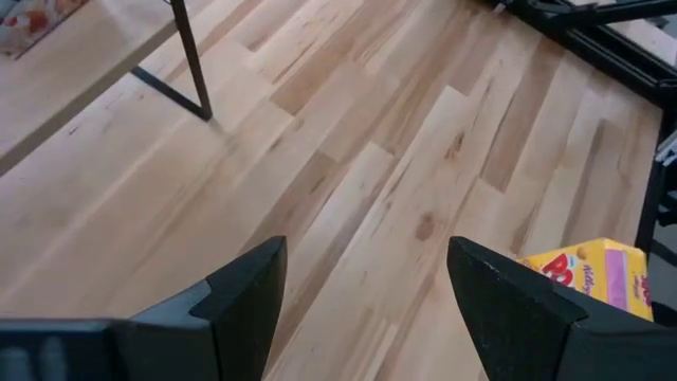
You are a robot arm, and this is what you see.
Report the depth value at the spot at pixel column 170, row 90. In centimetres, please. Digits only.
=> 38.4
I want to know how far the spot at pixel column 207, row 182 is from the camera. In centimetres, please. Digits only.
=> 35.8
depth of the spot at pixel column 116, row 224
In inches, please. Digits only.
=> 12.9
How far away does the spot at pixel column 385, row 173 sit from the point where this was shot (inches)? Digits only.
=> 15.9
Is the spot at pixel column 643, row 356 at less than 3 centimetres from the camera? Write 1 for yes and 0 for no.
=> 0
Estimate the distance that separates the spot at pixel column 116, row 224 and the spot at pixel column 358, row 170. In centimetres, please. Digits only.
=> 25.2
